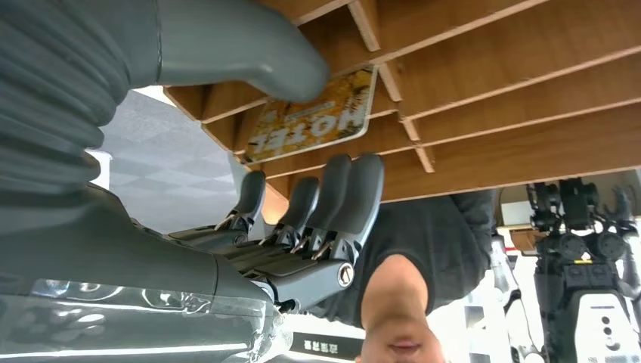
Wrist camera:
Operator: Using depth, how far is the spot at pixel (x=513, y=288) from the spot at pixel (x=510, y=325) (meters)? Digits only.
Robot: 0.16
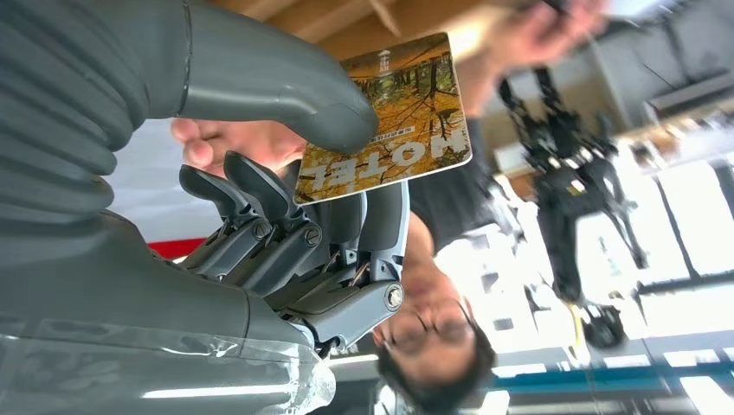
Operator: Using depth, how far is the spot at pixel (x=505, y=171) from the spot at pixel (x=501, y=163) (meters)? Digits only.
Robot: 0.06
